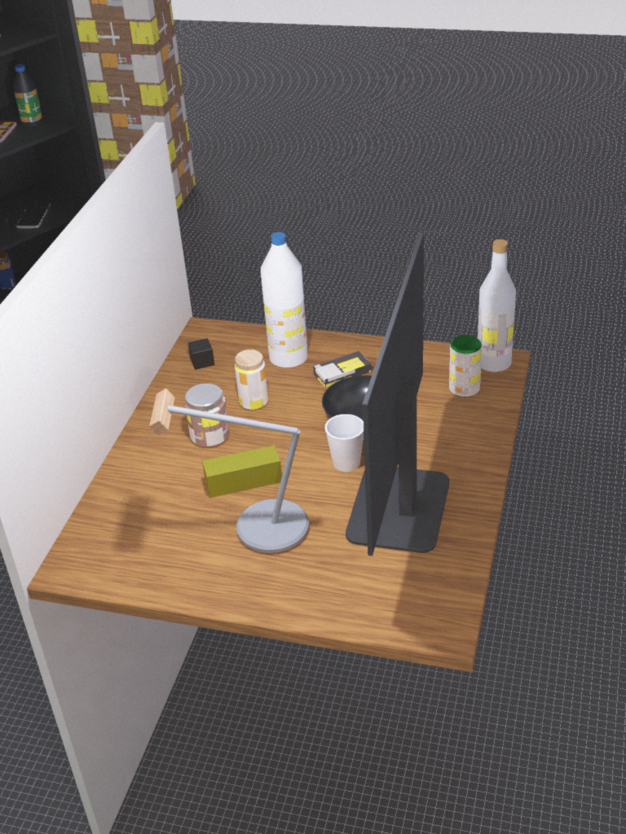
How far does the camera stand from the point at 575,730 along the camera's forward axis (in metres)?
2.731

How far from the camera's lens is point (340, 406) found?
7.874 feet

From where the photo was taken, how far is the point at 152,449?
7.665 feet

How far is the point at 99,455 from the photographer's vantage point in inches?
90.17

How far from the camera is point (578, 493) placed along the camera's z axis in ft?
11.101

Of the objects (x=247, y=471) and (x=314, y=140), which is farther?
(x=314, y=140)

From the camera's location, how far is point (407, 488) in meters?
2.079

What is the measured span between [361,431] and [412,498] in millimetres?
184

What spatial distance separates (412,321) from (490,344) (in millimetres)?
440

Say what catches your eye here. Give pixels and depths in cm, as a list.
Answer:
- cube (201,353): 252.6 cm
- cup (345,441): 218.5 cm

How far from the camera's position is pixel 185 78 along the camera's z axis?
20.009ft

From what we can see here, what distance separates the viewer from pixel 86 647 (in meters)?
2.342

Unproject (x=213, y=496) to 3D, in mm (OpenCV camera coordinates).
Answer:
(-194, 156, 2208)

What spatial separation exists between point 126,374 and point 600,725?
4.665 ft

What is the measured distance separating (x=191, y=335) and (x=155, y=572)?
76.3 cm

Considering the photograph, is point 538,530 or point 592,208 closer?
point 538,530

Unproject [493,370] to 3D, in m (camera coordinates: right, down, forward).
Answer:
(0.396, -0.103, 2.477)

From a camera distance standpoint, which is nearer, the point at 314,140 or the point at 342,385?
the point at 342,385
